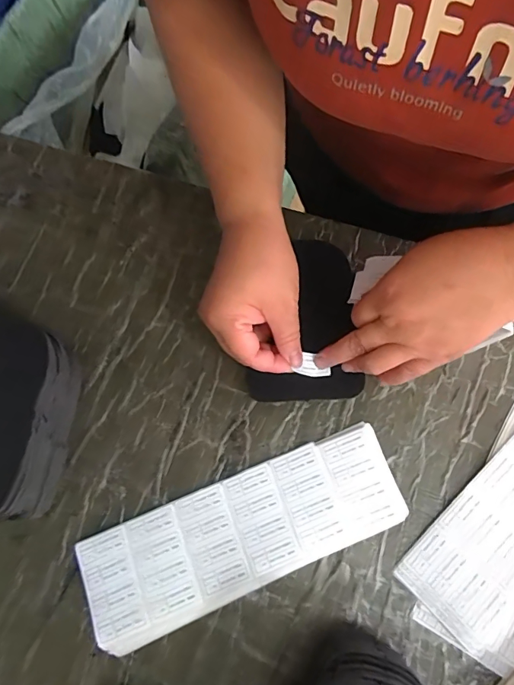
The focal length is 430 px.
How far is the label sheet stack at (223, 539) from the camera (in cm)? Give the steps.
Edges: (87, 604), (391, 471)
Real size ≈ 27.0 cm
Apparent size = √((391 − 87)² + (604 − 471)²) = 332 px
Distance from the camera = focal length × real size ÷ apparent size = 430 × 27.0 ÷ 332 = 35.0 cm
